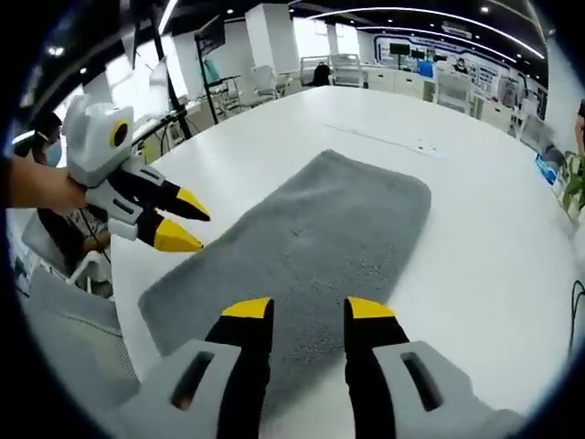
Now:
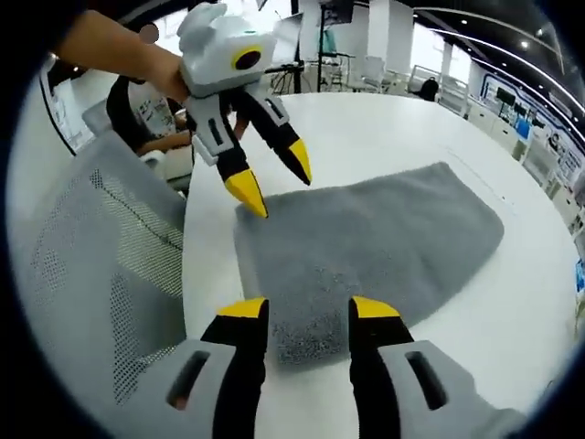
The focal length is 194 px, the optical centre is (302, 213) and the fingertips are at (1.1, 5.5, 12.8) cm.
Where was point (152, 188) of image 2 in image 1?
[85, 303]
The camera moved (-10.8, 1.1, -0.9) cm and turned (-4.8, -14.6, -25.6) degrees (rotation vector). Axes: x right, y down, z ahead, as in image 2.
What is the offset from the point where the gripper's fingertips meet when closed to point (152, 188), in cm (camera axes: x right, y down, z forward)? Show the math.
Match in image 1: (85, 303)
Lens distortion: too large to triangulate
Depth by eye: about 21.0 cm
Right of the camera: about -21.2 cm
Down from the camera: about -3.5 cm
From the fingertips = (right, down, depth) - fingertips = (-21.2, -3.5, 21.0) - (1.1, 5.5, 12.8) = (-22.3, -9.0, 8.2) cm
Would the fingertips close on that exact spot? no
